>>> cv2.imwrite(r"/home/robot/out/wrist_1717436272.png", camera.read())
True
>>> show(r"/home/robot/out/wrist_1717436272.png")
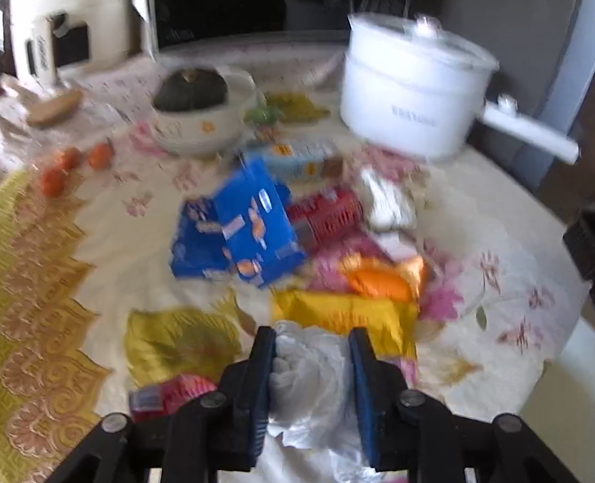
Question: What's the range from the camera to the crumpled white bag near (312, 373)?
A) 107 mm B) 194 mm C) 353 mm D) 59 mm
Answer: A

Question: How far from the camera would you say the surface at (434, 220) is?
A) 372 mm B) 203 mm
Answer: A

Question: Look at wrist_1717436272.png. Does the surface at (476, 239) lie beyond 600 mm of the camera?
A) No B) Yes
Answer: A

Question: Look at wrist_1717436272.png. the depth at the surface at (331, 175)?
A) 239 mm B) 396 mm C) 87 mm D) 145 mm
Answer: B

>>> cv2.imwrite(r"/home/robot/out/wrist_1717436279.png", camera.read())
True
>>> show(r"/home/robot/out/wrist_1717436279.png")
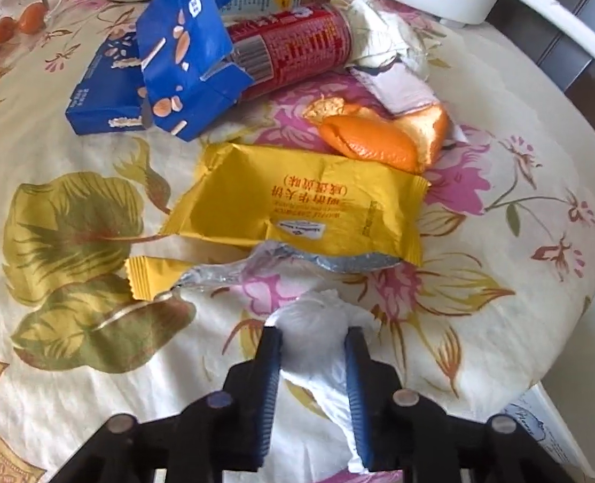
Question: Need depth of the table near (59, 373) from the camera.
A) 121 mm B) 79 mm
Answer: A

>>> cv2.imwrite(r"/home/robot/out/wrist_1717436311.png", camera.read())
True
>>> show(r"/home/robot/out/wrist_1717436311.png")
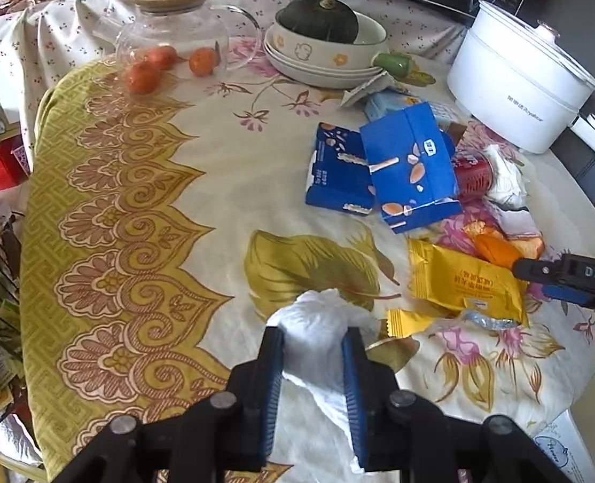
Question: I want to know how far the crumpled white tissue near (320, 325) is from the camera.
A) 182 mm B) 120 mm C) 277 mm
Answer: B

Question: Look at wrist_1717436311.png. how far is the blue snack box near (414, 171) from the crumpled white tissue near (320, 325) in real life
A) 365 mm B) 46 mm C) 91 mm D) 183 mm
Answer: D

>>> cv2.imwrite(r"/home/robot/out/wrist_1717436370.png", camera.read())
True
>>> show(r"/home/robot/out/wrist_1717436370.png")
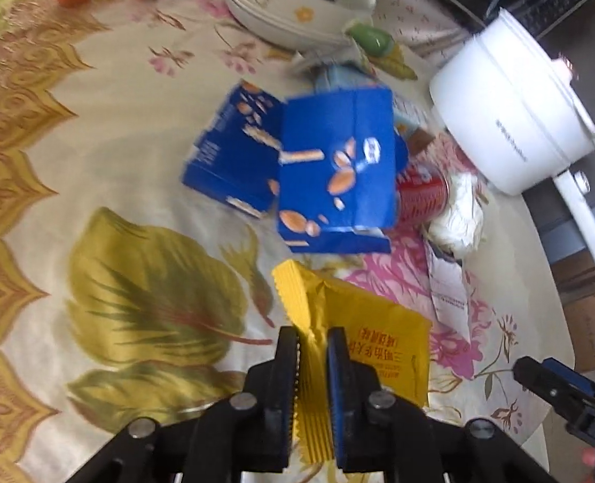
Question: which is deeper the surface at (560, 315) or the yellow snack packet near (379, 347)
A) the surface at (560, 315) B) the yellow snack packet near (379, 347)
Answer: A

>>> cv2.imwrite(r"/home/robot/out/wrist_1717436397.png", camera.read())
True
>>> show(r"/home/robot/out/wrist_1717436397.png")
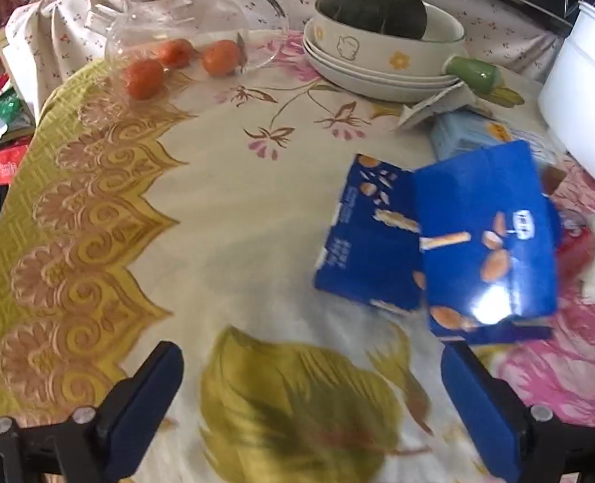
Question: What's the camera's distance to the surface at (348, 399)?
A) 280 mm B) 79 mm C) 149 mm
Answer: C

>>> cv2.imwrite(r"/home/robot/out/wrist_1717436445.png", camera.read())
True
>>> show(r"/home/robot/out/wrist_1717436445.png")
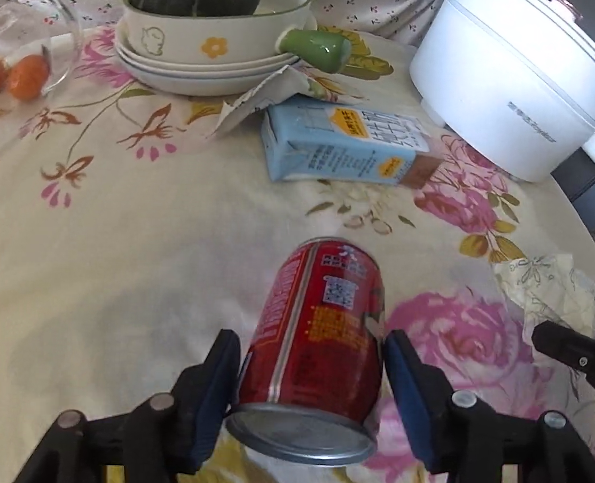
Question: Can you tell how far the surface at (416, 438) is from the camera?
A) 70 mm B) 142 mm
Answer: A

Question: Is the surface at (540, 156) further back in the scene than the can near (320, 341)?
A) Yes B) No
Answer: A

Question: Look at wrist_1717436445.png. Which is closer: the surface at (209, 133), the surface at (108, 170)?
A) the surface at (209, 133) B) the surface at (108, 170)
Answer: B

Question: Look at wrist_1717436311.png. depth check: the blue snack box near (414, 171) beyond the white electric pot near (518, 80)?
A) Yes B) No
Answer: B

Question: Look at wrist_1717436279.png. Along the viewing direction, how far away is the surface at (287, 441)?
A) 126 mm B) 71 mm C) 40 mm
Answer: A

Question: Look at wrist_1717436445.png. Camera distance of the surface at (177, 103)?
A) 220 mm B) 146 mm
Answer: A

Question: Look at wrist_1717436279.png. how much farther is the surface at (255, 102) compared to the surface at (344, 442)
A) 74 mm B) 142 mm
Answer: A

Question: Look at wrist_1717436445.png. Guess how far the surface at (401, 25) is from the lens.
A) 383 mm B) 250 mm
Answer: A

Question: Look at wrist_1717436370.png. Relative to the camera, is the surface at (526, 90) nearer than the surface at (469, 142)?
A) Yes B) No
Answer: A

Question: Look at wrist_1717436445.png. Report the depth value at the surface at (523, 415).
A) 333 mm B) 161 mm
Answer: B

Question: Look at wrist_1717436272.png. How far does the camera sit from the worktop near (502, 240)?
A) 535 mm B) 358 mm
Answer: B

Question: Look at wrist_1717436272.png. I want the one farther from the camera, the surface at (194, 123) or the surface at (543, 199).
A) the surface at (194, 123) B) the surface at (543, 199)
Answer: B

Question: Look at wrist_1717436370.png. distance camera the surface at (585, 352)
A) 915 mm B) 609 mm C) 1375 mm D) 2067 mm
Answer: A

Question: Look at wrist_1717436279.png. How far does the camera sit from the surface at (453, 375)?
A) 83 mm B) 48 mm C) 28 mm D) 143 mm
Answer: D

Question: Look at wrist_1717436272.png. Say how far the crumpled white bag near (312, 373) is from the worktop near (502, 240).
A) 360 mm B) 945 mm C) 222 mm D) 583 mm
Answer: A

